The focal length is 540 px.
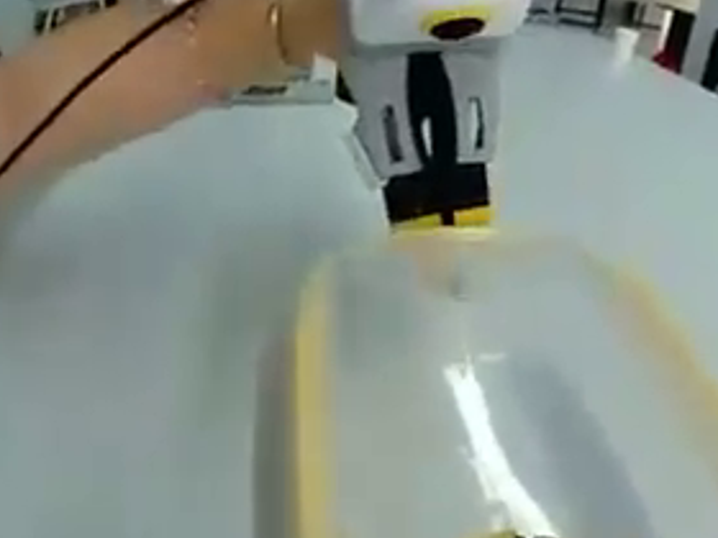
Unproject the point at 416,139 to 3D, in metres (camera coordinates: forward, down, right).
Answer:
(0.257, -0.063, 0.026)

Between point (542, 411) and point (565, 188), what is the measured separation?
0.298 meters

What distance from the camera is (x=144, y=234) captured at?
41.4cm

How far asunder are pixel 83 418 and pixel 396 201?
0.202 meters

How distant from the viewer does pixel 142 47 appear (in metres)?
0.275

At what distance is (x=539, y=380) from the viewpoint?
0.909ft

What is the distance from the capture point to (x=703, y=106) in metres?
0.902

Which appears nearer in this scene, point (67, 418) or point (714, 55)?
point (67, 418)

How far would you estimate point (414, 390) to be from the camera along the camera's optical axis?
0.900 ft

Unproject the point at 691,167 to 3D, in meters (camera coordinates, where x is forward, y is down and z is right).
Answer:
(0.571, -0.135, 0.402)

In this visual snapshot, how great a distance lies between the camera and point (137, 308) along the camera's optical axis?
1.098ft

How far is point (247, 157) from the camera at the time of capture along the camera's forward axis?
53.9 centimetres

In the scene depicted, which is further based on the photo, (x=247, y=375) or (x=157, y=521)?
(x=247, y=375)

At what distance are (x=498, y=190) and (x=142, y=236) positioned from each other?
0.311m

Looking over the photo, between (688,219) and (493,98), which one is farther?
(688,219)

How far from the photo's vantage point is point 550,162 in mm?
543

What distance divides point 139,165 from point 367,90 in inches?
14.59

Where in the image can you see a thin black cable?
(67, 106)
